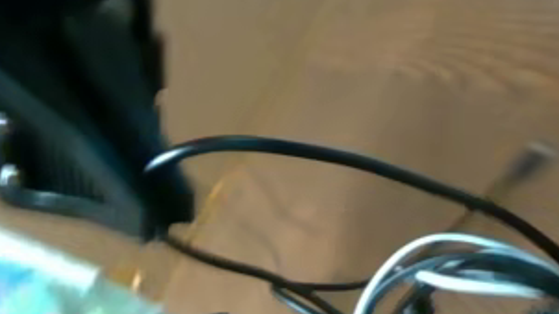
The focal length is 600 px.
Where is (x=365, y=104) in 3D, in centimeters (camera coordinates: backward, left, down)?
(-65.5, -9.6, -5.8)

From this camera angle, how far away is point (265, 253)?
2.268ft

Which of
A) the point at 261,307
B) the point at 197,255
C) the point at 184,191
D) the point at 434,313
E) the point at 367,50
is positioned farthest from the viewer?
the point at 197,255

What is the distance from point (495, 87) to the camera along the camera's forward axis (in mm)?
444

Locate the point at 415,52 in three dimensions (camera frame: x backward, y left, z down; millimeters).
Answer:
(-604, -140, -107)

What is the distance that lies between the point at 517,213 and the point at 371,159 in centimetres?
19.0

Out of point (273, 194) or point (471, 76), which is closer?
point (471, 76)

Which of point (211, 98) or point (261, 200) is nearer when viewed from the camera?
point (261, 200)

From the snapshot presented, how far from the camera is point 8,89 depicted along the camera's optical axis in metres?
0.196

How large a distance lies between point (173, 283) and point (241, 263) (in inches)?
10.39

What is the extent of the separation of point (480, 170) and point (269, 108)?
591mm

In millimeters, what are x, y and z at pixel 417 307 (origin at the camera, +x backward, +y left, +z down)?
(-396, -94, 102)

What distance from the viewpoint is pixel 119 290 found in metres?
1.000

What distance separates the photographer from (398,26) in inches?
26.74

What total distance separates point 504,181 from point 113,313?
0.782 meters

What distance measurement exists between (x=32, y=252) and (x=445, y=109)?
712 millimetres

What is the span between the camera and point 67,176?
0.196 meters

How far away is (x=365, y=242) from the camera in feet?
1.657

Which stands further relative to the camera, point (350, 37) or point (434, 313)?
point (350, 37)

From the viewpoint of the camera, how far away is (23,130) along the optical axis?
200 millimetres

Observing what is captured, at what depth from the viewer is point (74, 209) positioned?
20.3cm

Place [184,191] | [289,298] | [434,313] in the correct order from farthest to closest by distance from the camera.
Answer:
[289,298] > [434,313] > [184,191]

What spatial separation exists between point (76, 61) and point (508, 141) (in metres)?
0.291
